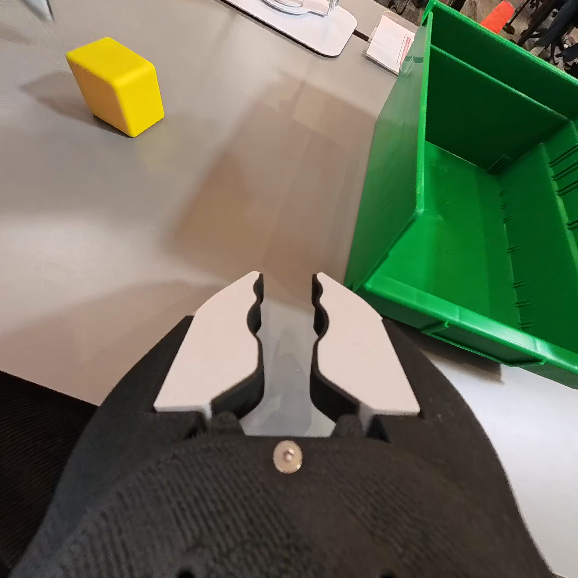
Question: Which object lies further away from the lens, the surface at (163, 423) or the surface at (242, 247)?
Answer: surface at (242, 247)

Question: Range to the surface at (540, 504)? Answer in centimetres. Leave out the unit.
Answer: 17.6

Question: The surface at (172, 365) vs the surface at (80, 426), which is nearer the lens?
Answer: surface at (172, 365)

